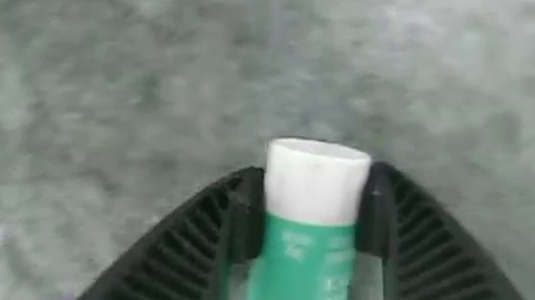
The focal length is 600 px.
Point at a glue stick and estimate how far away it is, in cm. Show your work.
Location: (299, 280)
Opposite edges: (251, 270), (349, 285)
Apparent size = √((349 − 251)² + (285 − 270)²) = 99 px
Physical size ≈ 2.0 cm
Distance = focal length × physical size / apparent size = 600 × 2.0 / 99 = 12.1 cm
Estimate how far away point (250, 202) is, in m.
0.112
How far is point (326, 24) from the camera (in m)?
0.127
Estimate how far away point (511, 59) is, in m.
0.117
